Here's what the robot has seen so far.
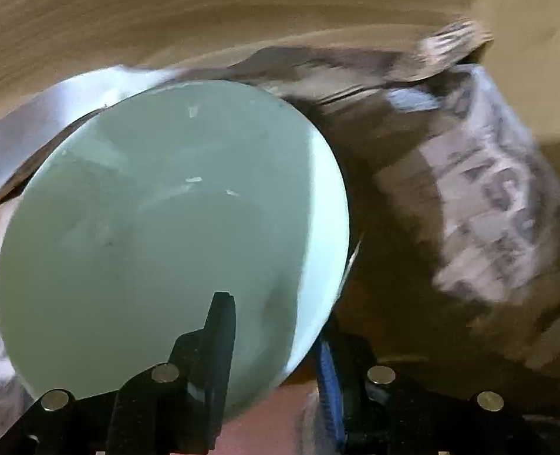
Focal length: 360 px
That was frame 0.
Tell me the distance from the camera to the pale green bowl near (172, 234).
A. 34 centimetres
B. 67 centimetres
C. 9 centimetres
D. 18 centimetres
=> D
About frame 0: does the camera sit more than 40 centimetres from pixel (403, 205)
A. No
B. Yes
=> A
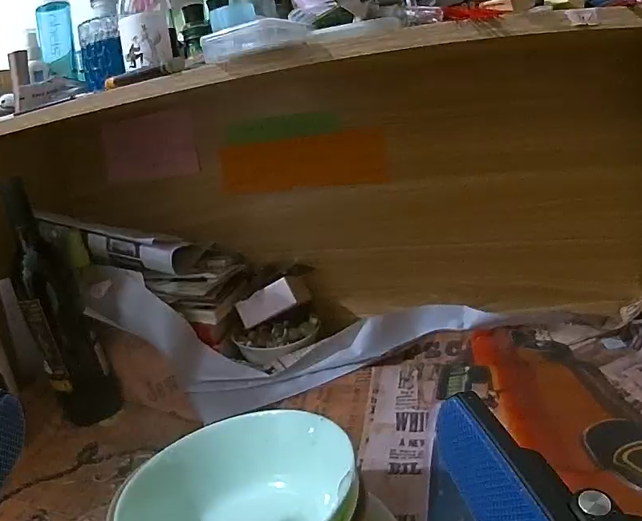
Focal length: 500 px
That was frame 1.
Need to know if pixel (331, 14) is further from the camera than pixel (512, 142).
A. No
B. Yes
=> A
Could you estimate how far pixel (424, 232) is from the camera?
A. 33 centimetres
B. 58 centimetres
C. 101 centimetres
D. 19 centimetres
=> B
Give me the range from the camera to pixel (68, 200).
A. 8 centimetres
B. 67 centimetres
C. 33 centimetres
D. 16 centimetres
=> B
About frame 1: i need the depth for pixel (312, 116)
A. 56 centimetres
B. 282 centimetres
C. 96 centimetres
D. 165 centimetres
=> A
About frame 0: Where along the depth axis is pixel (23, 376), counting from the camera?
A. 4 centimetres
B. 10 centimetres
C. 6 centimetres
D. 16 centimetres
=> B
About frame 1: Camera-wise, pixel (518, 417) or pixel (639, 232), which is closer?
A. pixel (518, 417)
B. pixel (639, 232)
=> A
